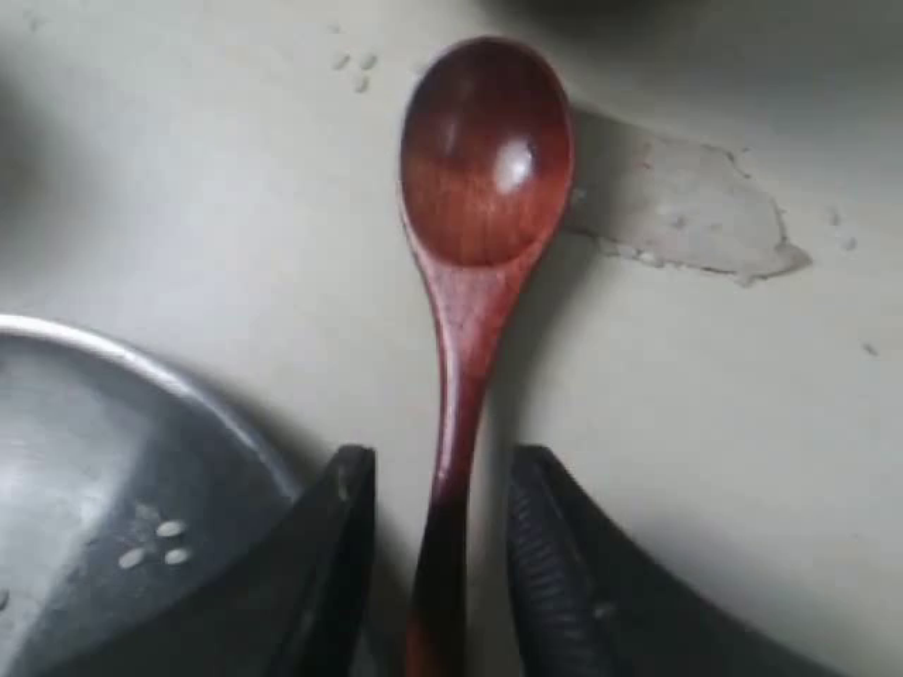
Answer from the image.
Operator: My hand camera: how far up or down to the spoon from my aim in centimetres?
Robot: up 5.4 cm
Operator: Estimate how much forward motion is left before the fingertips come level with the spoon. Report lengths in centimetres.
Robot: about 5.5 cm
Operator: Work out how far left or right the spoon is from the claw. Report lengths in centimetres.
Robot: right 1.0 cm
